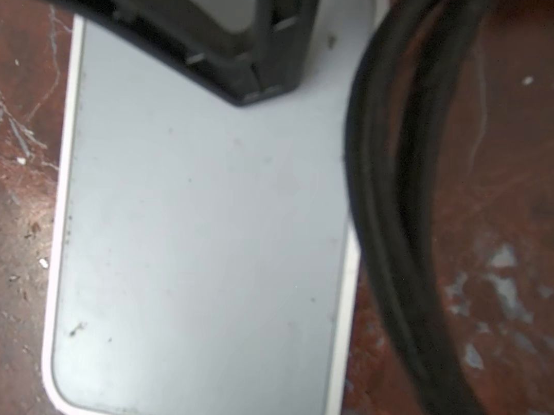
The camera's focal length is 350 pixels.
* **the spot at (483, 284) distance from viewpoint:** 104mm
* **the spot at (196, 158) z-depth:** 77mm
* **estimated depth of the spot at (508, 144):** 107mm
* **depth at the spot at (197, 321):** 74mm
